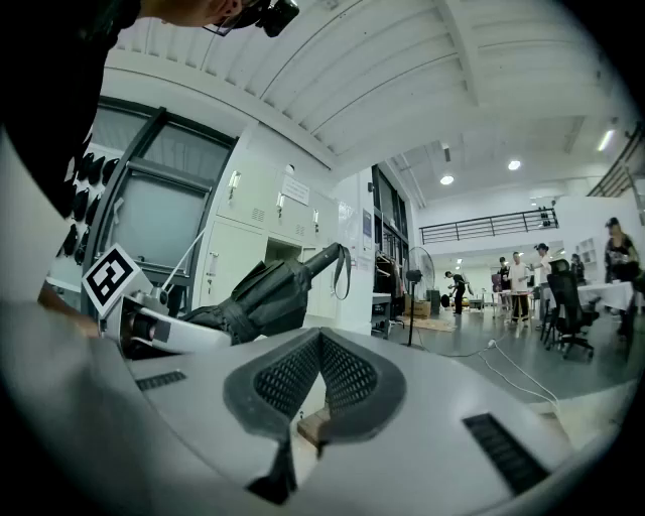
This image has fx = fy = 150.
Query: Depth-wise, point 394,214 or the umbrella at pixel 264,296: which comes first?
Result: The umbrella at pixel 264,296
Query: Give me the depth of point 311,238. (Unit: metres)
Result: 1.047 m
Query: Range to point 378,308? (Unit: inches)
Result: 79.8 in
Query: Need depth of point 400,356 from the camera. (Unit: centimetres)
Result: 6.7 cm
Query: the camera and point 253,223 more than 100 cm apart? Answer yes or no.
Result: No
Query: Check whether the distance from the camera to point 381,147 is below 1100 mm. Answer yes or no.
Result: No
